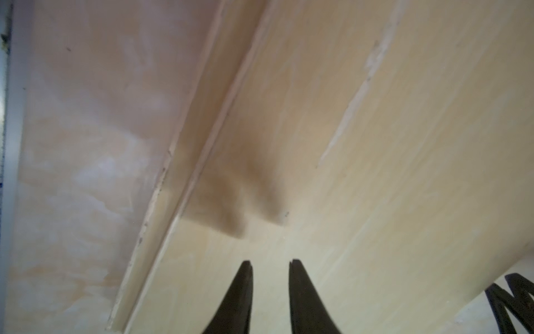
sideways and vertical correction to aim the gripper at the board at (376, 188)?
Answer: Right: 62 millimetres, then up: 27 millimetres
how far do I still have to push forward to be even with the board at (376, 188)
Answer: Roughly 29 millimetres
